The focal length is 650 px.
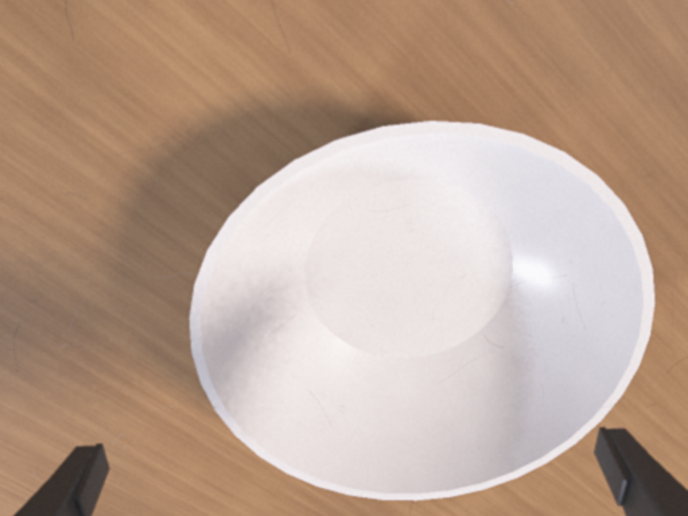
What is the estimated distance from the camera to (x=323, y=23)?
180mm

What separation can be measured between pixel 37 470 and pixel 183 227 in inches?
5.16

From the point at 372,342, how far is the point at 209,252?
0.272 feet

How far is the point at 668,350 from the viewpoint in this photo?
241mm

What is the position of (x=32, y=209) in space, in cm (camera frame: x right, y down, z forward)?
(-9.8, -1.5, 20.7)

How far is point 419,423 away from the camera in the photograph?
0.752 feet

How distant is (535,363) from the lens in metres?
0.22

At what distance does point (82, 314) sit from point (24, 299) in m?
0.02

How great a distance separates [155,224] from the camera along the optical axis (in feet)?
0.69

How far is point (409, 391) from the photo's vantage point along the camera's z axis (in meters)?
0.23

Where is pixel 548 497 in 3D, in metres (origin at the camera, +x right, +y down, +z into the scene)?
(0.088, 0.103, 0.280)

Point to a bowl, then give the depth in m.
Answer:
(422, 310), 0.225 m

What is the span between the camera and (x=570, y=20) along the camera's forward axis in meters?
0.18

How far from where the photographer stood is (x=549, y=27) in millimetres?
182

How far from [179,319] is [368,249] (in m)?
0.07
